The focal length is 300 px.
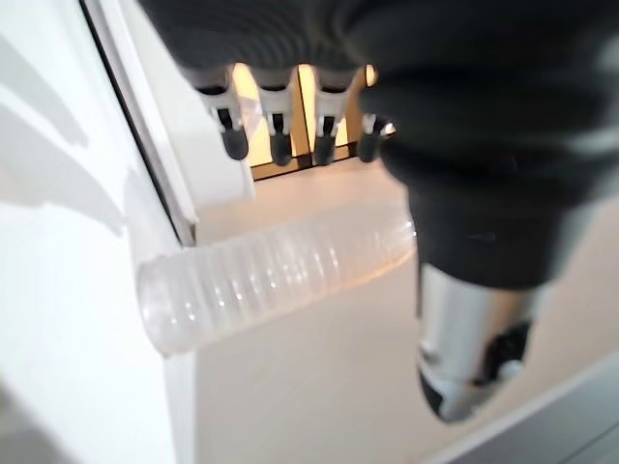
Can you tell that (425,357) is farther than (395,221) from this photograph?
No

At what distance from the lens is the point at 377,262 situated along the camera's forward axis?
169 millimetres

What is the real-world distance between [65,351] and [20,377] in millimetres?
22

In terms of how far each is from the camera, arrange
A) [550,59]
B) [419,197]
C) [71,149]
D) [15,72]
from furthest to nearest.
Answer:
1. [71,149]
2. [15,72]
3. [419,197]
4. [550,59]

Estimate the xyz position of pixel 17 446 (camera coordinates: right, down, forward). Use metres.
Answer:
(-0.061, 0.040, 0.061)

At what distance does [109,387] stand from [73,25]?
26.0cm

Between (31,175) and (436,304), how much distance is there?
126 mm

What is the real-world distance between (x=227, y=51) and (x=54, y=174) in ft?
0.292

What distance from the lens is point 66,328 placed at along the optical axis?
9.2 cm

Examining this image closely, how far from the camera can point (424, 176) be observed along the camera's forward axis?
0.058 m

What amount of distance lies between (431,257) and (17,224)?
0.107 meters

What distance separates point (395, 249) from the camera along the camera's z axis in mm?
166

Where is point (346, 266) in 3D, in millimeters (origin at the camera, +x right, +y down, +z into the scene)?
(17, 9, 162)

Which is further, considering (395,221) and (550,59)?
(395,221)

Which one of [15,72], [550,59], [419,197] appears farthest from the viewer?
[15,72]

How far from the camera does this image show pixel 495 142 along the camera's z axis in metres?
0.050

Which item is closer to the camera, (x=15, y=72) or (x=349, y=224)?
(x=15, y=72)

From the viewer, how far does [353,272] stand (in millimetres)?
165

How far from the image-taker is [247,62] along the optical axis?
0.078 m

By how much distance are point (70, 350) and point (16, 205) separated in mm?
44

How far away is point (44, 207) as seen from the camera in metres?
0.099

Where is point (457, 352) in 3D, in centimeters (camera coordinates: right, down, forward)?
(3.2, 2.3, 6.7)

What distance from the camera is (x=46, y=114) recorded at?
0.123 metres
